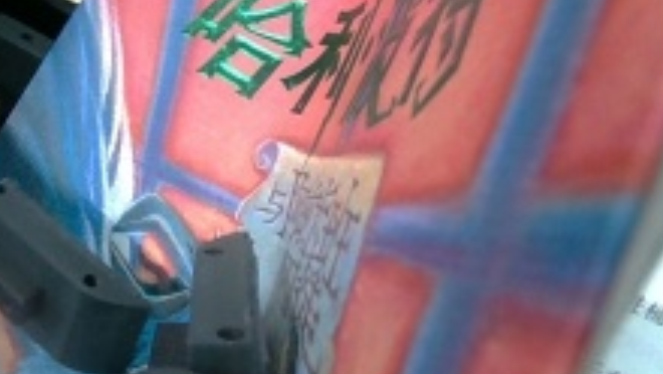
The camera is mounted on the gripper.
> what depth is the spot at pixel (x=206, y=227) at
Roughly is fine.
The camera is 14 centimeters from the spot at pixel (x=206, y=227).
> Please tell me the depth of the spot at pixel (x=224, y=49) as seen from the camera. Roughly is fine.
15 centimeters from the camera.
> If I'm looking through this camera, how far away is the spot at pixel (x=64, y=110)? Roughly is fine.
17 centimeters from the camera.
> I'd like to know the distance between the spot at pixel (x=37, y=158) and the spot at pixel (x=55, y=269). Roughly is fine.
About 7 centimeters.
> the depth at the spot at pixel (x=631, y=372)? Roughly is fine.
Depth: 19 centimeters.
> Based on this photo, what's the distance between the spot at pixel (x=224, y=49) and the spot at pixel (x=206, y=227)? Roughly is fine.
4 centimeters or so.
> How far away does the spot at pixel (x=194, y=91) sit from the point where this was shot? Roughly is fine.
It's about 15 centimeters away.
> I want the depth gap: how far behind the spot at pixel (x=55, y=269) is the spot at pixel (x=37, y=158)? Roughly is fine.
The spot at pixel (x=37, y=158) is 6 centimeters farther back.
